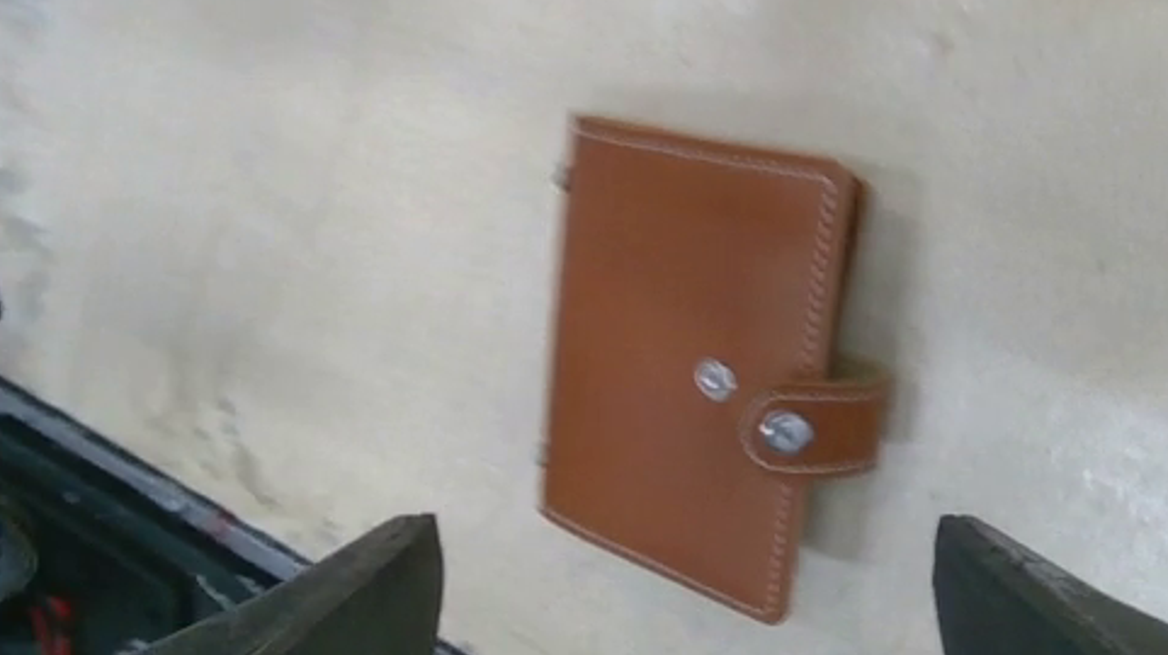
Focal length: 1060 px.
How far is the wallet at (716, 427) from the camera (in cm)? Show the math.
Actual span ~ 10.4 cm
Edges: (705, 596), (737, 143)
Apparent span = sqrt((737 - 705)**2 + (596 - 143)**2) = 454 px
Distance from the camera = focal length * actual span / apparent span = 1060 * 10.4 / 454 = 24.3 cm
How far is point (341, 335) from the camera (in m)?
0.32
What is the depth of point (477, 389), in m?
0.30
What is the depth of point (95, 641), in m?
0.40
